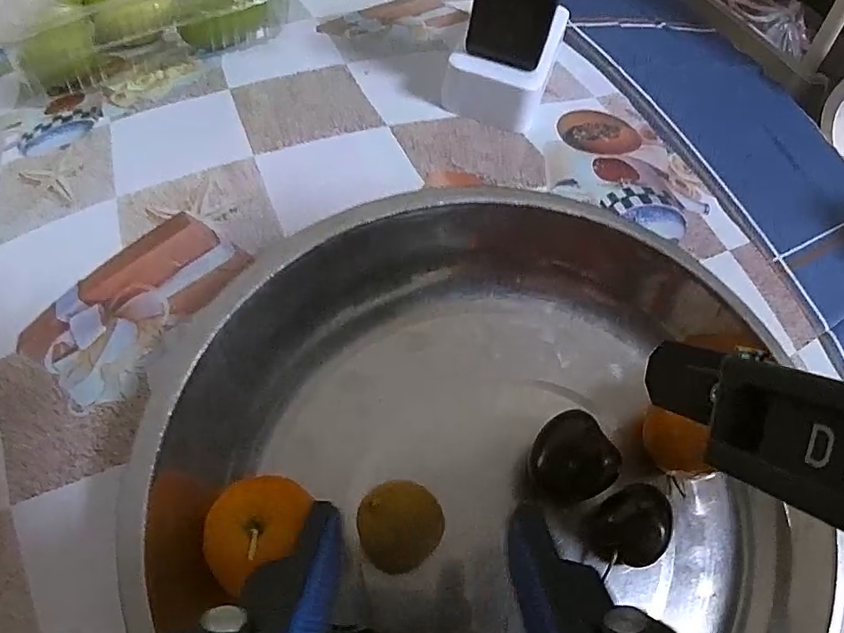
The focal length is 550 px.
To swap the orange at x=258, y=515 and the brownish fruit at x=397, y=518, which way should someone at the camera slide the brownish fruit at x=397, y=518, right or left?
A. right
B. left
B
Suppose a pointer is wrongly resting on the brownish fruit at x=397, y=518 instead of the orange at x=258, y=515. To fix it, should it slide right or left in the picture?
A. right
B. left
B
